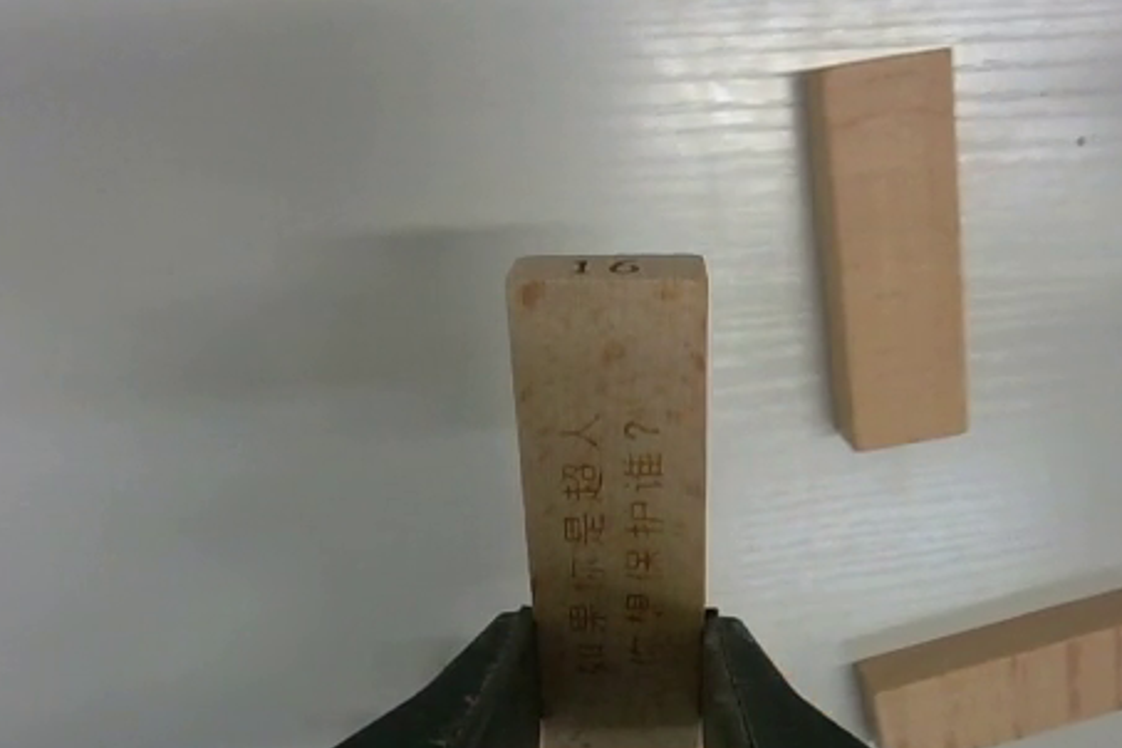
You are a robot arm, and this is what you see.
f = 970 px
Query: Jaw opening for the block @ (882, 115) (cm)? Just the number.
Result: 2.7
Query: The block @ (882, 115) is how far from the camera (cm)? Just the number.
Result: 18.0
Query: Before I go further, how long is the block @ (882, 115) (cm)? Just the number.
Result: 7.4
